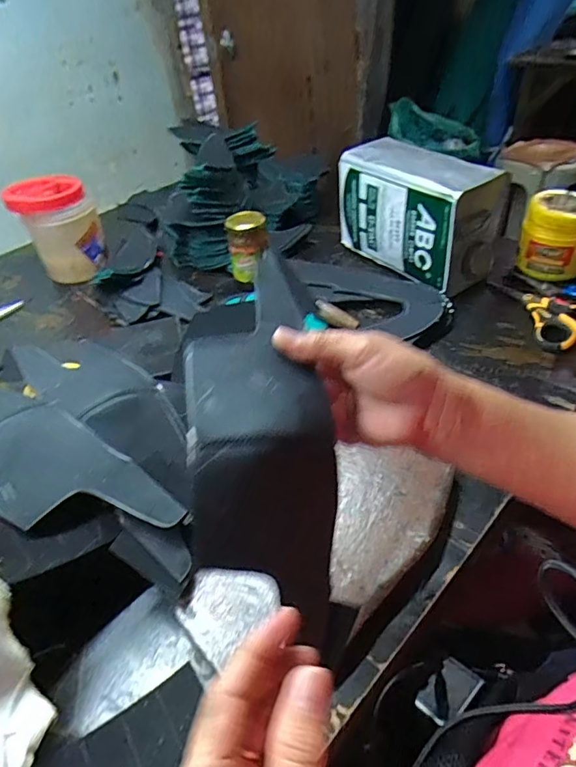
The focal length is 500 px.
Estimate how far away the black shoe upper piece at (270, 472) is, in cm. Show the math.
Edges: (277, 254), (300, 640)
Real size ≈ 25.8 cm
Apparent size = sqrt((300 - 277)^2 + (640 - 254)^2) = 387 px
Depth = focal length * real size / apparent size = 500 * 25.8 / 387 = 33.3 cm
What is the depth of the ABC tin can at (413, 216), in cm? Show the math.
Edges: (338, 193), (498, 239)
Real size ≈ 25.3 cm
Apparent size = sqrt((498 - 338)^2 + (239 - 193)^2) = 166 px
Depth = focal length * real size / apparent size = 500 * 25.3 / 166 = 76.2 cm
